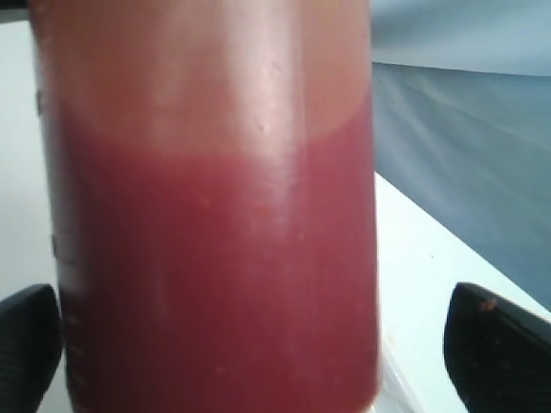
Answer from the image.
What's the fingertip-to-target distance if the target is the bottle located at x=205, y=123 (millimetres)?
68 mm.

